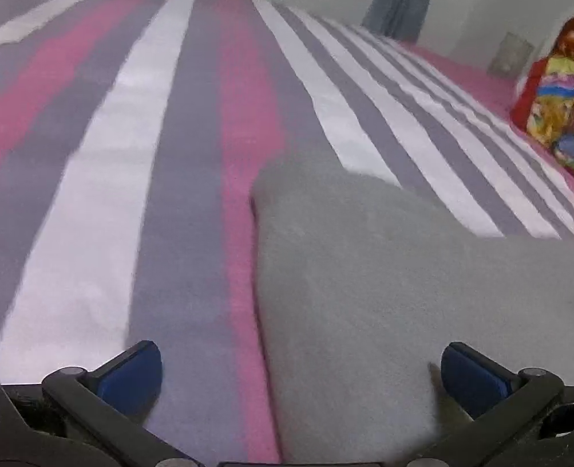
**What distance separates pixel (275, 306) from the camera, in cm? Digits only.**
17.2

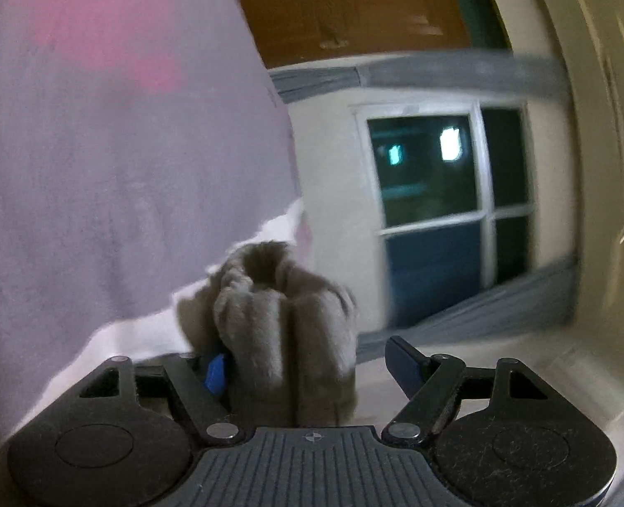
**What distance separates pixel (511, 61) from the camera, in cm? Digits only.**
163.2

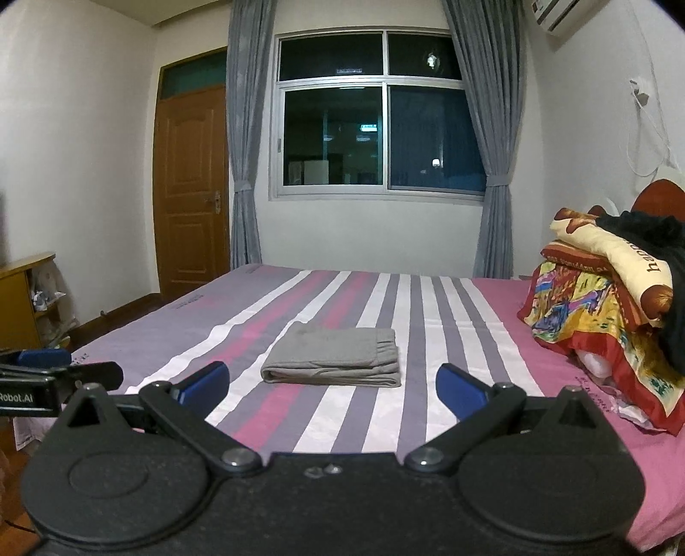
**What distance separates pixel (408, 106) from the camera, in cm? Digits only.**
209.9

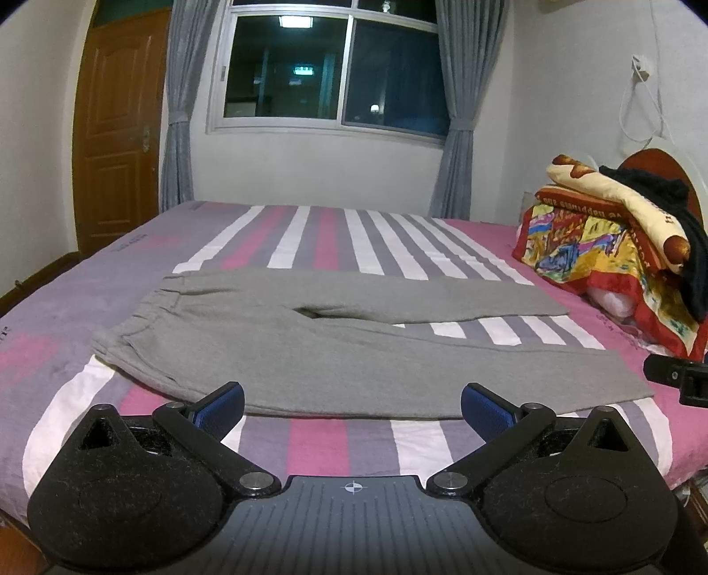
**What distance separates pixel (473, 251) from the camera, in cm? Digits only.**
101.8

